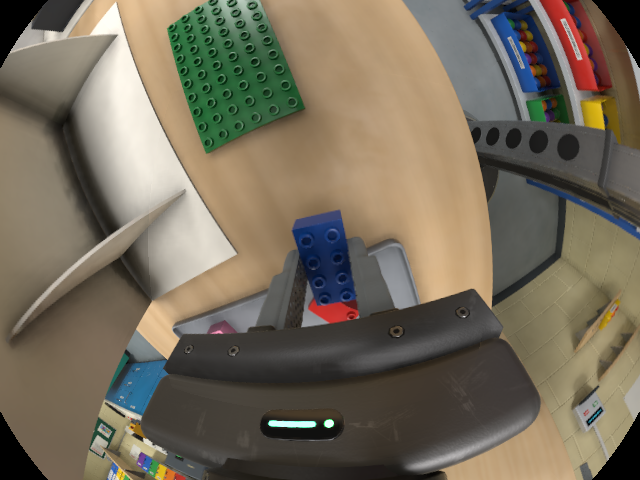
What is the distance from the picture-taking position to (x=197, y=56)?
0.412 feet

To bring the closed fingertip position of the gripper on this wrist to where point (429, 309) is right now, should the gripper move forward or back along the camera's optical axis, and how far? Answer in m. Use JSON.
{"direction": "back", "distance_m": 0.095}

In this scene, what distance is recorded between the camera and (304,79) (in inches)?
5.74

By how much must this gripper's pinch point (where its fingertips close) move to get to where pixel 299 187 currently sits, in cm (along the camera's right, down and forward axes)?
(-2.3, -5.7, 3.4)

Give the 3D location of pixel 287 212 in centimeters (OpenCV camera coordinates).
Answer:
(-3.0, -2.5, 19.6)

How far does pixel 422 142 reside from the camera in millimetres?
165

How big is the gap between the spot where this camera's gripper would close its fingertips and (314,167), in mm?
78

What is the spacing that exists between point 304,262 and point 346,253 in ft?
0.092

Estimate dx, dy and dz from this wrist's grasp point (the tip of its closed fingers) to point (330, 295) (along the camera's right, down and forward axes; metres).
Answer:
(0.003, 0.029, 0.001)

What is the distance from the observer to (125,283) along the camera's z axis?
0.209m

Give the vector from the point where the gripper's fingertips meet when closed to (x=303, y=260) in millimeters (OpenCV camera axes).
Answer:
(-16, 2, -10)

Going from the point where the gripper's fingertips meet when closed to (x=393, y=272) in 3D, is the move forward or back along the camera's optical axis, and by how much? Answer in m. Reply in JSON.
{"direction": "forward", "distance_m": 0.064}

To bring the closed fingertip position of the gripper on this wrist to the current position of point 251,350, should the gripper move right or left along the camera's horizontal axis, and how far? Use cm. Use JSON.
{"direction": "left", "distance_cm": 2.6}

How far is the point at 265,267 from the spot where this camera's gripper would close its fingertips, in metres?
0.095

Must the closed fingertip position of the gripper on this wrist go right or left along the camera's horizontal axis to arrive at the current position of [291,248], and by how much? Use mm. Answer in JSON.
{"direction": "left", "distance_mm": 33}

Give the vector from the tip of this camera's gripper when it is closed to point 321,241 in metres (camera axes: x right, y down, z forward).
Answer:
(-0.004, -0.010, -0.016)

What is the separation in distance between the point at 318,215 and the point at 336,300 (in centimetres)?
6.3

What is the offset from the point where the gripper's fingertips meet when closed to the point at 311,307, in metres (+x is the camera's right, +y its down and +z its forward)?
(-0.014, 0.062, 0.076)

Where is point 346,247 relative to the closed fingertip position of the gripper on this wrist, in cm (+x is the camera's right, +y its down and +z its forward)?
(1.2, -0.6, -1.5)

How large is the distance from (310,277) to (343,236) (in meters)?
0.037
